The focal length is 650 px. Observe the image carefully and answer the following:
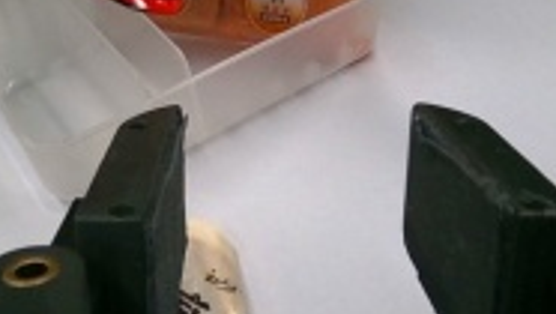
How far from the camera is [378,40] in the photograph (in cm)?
41.1

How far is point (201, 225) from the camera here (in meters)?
0.304

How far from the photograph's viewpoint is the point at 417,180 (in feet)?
0.327

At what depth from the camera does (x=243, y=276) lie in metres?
0.293

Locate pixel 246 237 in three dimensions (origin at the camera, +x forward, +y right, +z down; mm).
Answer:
(309, -15, 38)

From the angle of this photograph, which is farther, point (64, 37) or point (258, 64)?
point (64, 37)

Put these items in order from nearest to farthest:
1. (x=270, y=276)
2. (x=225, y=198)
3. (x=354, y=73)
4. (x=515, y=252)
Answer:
(x=515, y=252)
(x=270, y=276)
(x=225, y=198)
(x=354, y=73)

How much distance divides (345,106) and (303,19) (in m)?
0.057

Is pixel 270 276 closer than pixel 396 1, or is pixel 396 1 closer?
pixel 270 276

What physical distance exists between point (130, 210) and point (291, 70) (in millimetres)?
292

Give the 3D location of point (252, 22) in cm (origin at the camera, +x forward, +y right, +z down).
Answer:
(38.1, -1.5, -8.0)

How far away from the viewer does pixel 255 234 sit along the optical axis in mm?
310

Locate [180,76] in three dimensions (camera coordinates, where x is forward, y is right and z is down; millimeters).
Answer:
(320, -49, -40)

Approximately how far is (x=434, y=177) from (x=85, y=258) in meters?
0.049

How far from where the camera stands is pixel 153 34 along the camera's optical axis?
1.064 feet

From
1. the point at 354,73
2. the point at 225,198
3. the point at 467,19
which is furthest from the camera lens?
the point at 467,19

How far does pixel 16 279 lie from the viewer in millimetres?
64

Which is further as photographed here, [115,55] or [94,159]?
[115,55]

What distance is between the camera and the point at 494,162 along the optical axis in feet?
0.274

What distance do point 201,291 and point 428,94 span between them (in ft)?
0.584

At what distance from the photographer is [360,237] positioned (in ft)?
1.000

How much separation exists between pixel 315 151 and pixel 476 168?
0.866 feet

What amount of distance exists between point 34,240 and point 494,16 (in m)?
0.310
